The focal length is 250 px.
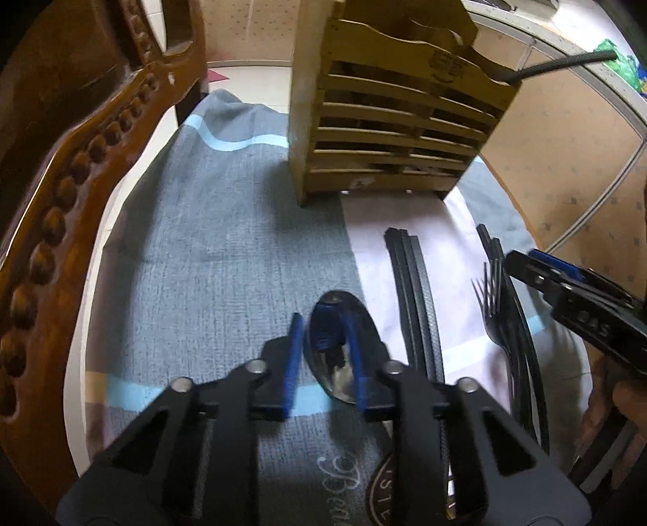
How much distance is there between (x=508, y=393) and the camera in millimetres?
116

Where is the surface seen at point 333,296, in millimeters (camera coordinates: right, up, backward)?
(5, -21, -130)

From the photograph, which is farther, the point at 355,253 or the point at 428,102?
the point at 355,253

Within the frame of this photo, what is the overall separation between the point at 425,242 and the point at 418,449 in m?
0.155

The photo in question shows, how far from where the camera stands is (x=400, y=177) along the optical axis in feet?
0.570

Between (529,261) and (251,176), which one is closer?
(529,261)

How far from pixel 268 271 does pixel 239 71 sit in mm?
1979

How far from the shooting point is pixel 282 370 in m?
0.081

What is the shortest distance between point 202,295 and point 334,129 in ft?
0.387

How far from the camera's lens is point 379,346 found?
3.66 inches

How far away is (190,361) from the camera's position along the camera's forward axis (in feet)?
0.347

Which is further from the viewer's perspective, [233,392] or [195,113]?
[195,113]

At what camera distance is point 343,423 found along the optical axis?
0.103 meters

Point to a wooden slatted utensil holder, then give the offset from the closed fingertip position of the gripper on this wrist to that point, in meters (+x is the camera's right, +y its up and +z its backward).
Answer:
[387,116], offset (0.036, 0.114, 0.009)

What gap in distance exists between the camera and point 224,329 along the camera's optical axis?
0.120m

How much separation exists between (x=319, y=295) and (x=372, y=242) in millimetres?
55

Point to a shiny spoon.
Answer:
(343, 348)

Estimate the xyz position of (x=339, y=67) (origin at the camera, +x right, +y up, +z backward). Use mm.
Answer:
(7, 88, -91)

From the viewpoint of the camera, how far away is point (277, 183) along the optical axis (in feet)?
0.598
